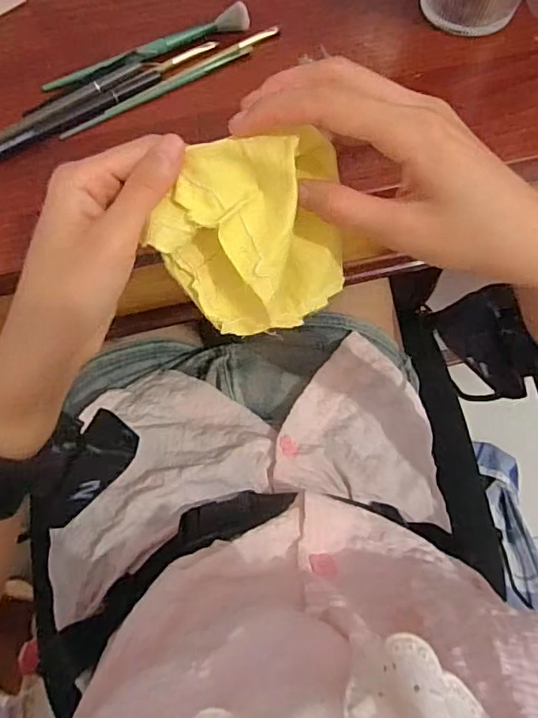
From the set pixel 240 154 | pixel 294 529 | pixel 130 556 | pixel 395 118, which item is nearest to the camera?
pixel 395 118

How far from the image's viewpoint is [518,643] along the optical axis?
0.256 meters

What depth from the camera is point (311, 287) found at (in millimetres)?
270

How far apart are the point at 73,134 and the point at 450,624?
358 millimetres

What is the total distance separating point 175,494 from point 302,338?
0.635 feet

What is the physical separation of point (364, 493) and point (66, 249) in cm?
30.0

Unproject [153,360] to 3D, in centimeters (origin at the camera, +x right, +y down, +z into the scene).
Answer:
(-11.6, -0.6, 55.1)

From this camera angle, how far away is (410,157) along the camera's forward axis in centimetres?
21.0

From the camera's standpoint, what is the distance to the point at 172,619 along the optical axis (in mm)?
352

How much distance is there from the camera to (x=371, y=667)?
226 millimetres

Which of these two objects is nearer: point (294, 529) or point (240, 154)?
point (240, 154)

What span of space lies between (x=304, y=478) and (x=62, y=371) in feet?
0.736

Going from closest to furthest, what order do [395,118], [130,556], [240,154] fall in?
[395,118] < [240,154] < [130,556]

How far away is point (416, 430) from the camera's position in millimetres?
501

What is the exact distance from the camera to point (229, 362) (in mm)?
504

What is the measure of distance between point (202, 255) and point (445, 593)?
215 millimetres

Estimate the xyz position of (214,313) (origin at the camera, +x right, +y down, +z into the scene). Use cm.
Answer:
(-2.8, -2.6, 27.3)

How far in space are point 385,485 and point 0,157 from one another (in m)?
0.366

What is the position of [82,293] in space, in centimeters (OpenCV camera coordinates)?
(-8.1, -3.1, 23.2)

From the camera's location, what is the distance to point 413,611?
0.299 m

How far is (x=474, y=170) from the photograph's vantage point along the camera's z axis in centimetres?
21.2

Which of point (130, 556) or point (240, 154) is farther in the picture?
point (130, 556)
